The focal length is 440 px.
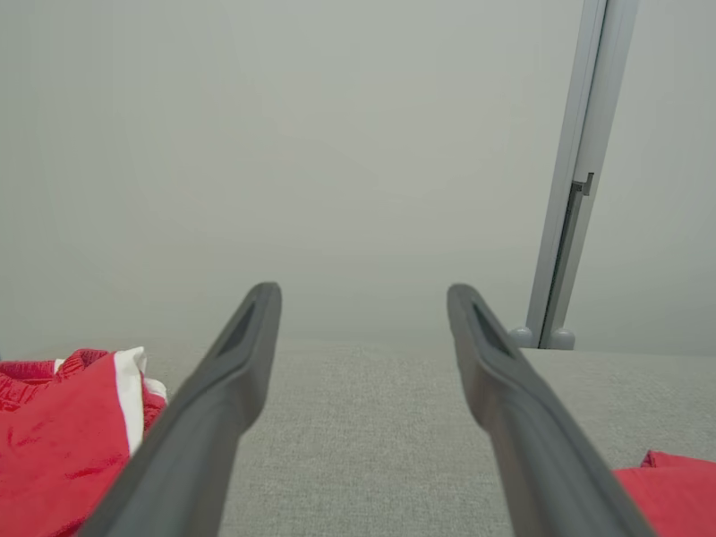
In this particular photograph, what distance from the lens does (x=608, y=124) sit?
60.2 cm

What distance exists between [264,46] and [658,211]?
623 millimetres

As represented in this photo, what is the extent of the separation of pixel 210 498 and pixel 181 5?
2.239ft

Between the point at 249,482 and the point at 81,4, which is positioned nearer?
the point at 249,482

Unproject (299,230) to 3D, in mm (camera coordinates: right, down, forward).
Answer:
(-91, -58, 691)

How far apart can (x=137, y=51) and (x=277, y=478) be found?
1.980 ft

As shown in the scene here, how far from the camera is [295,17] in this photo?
1.910 ft

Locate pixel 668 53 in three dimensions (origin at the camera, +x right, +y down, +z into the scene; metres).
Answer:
(0.419, -0.291, 0.561)

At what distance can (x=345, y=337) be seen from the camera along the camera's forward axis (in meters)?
0.753

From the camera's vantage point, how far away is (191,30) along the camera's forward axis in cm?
59.7

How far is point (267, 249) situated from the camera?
2.315 ft

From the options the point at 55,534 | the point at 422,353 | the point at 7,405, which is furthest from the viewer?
the point at 422,353

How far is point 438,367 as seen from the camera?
1.336 ft

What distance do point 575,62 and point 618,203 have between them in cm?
21.7

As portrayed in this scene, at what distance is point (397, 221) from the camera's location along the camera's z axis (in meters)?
0.674

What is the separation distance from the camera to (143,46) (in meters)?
0.607

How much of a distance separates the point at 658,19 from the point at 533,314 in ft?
1.491

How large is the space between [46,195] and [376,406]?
2.140 feet

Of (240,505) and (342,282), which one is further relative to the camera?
(342,282)

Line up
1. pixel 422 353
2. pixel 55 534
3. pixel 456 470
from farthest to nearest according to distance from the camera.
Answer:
pixel 422 353, pixel 456 470, pixel 55 534

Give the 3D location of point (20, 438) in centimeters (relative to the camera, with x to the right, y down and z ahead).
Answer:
(-20.2, 10.2, 26.4)

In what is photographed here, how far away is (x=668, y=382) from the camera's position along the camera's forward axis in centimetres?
38.2

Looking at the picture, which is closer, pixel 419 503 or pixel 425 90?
pixel 419 503
